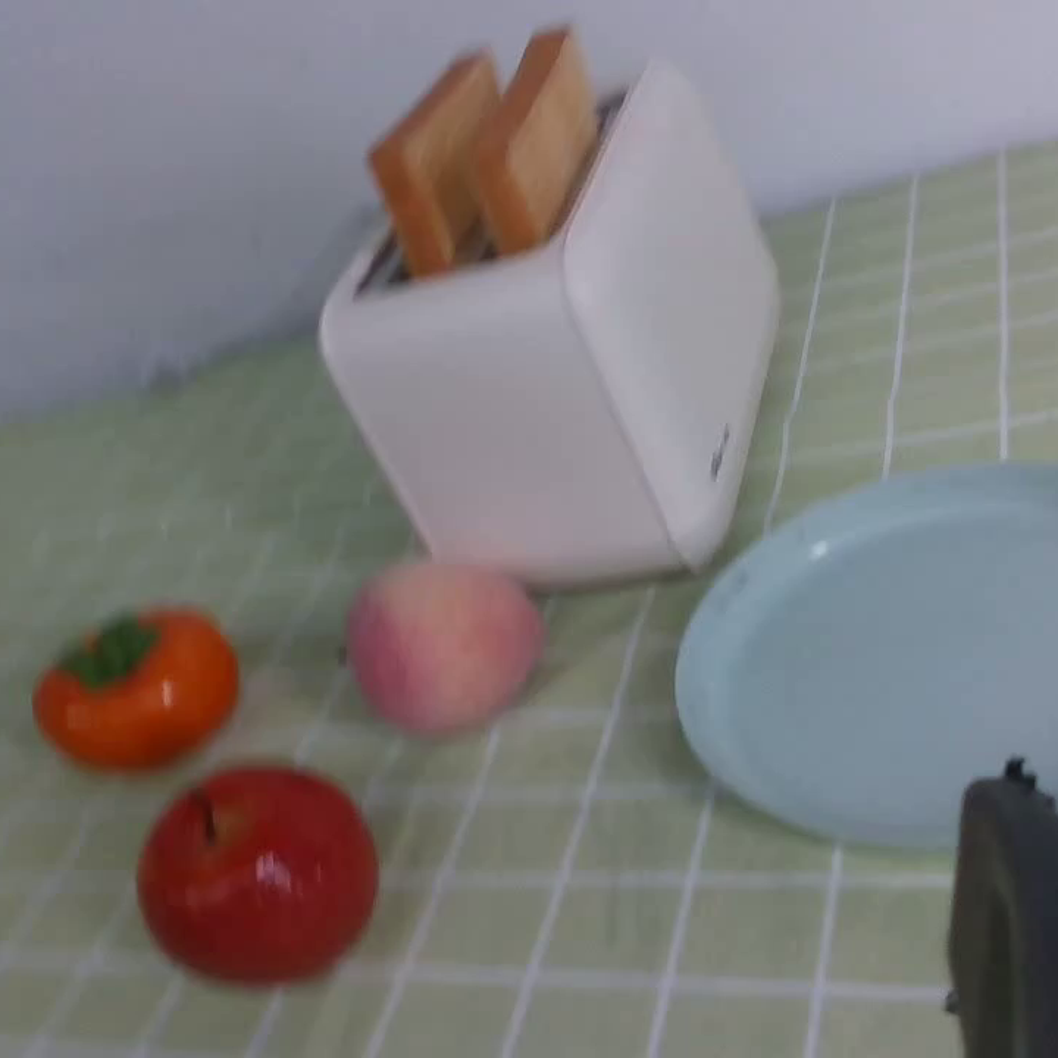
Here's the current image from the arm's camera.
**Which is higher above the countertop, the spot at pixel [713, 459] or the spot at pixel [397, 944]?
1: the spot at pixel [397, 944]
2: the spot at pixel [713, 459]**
2

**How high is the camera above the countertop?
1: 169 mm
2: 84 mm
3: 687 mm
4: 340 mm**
4

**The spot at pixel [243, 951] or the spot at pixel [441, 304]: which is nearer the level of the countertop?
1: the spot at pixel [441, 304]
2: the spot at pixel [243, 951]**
2

